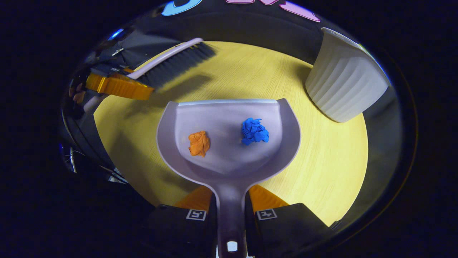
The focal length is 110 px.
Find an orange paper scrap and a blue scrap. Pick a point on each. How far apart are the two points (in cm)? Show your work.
Orange paper scrap: pixel (199, 140), depth ≈ 16.7 cm
Blue scrap: pixel (255, 133), depth ≈ 16.4 cm
Gap in the image plane ≈ 8.3 cm
Depth gap = 16.7 - 16.4 = 0.3 cm
Total distance = √(gap in the image plane² + depth gap²) = √(8.3² + 0.3²) = 8.3 cm
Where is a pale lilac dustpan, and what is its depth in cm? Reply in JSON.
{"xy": [237, 165], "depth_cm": 15.8}
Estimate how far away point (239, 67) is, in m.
0.270
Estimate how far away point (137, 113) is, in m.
0.220
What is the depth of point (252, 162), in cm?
15.8
